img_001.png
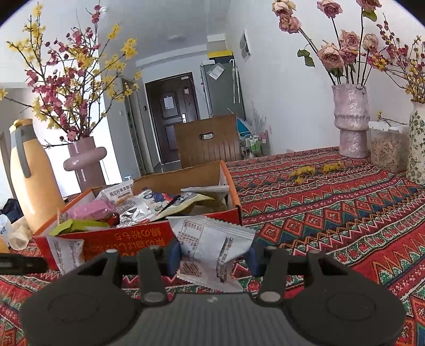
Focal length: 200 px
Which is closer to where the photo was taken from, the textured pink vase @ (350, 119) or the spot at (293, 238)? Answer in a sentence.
The spot at (293, 238) is in front.
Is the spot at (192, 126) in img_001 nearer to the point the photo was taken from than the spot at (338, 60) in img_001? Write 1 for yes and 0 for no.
0
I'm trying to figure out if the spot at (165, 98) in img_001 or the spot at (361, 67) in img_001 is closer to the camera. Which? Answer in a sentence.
The closer one is the spot at (361, 67) in img_001.
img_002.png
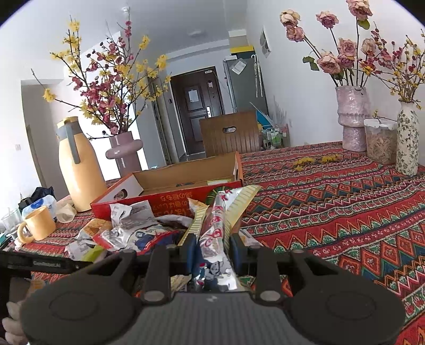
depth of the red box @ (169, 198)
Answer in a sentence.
I'd estimate 33.8 cm.
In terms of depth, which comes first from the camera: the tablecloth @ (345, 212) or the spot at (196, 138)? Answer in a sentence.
The closer one is the tablecloth @ (345, 212).
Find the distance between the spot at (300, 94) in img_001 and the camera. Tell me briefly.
Looks like 105.7 cm.
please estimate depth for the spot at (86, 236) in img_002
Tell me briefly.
31.6 cm, roughly.
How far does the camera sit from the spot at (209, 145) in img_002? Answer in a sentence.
Its depth is about 132.2 cm.
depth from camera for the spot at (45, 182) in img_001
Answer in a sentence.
It's roughly 36.7 cm from the lens.
